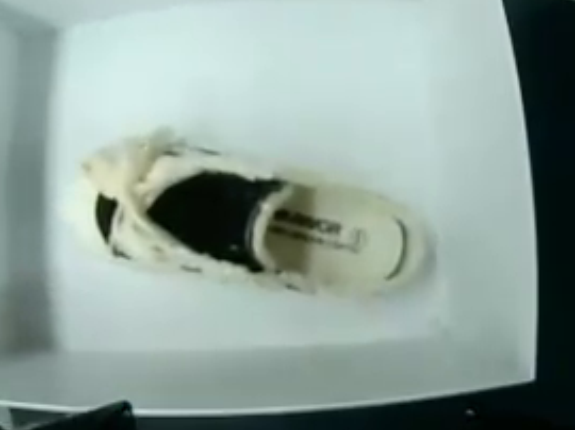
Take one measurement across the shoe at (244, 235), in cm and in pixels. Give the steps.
Physical size ≈ 7.3 cm
Endpoints: (232, 280), (264, 168)
Size in pixels = √((264 - 232)² + (280 - 168)²) = 116 px
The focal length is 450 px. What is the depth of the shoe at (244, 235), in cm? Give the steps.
Depth = focal length · physical size / size in pixels = 450 · 7.3 / 116 = 28.3 cm
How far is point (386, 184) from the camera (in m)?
0.34
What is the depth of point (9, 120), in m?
0.33
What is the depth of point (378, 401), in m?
0.21
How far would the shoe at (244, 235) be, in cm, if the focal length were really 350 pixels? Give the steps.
Depth = focal length · physical size / size in pixels = 350 · 7.3 / 116 = 22.0 cm
